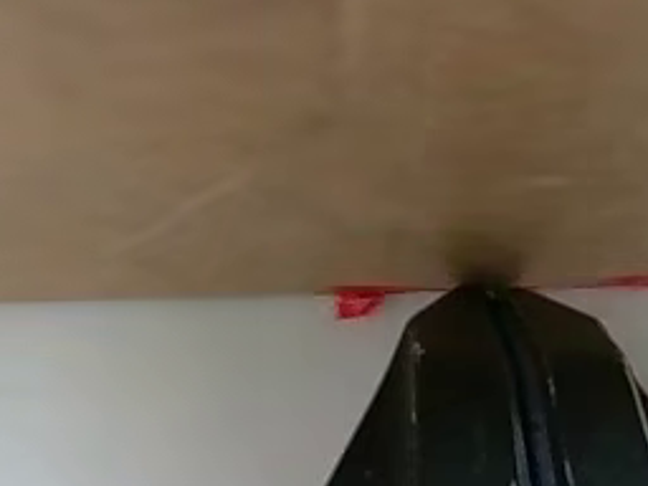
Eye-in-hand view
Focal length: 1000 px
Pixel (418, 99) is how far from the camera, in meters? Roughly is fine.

Its depth is about 0.06 m.

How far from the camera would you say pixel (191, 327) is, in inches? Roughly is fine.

It's roughly 4 in from the lens.

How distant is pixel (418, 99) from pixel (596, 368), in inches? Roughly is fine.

~1 in

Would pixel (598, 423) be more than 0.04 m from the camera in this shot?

Yes

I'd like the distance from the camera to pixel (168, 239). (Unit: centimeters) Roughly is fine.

About 8 cm.

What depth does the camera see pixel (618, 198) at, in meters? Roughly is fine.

Roughly 0.07 m from the viewpoint.

